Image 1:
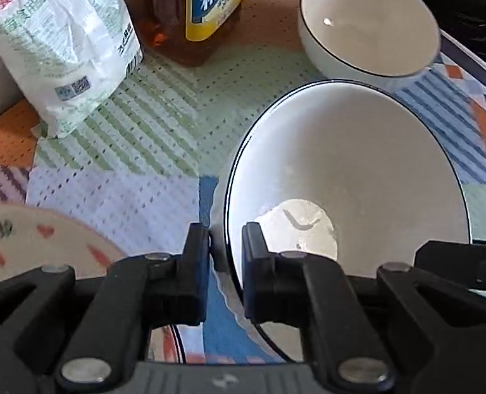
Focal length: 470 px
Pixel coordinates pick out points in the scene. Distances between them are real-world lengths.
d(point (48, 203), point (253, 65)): 19 centimeters
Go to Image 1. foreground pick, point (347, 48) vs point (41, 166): point (41, 166)
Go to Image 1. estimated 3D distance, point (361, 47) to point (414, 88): 6 centimeters
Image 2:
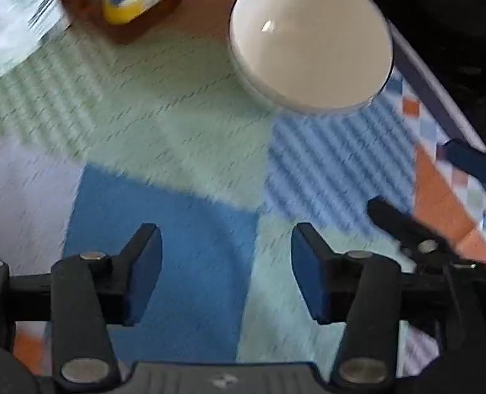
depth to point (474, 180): 36 centimeters
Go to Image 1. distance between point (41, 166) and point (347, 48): 25 centimeters
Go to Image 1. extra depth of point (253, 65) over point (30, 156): 5 centimeters
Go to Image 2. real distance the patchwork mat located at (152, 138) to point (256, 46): 10 centimeters
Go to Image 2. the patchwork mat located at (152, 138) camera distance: 32 centimeters
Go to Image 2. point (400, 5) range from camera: 40 centimeters
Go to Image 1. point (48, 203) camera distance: 31 centimeters
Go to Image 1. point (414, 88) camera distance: 38 centimeters
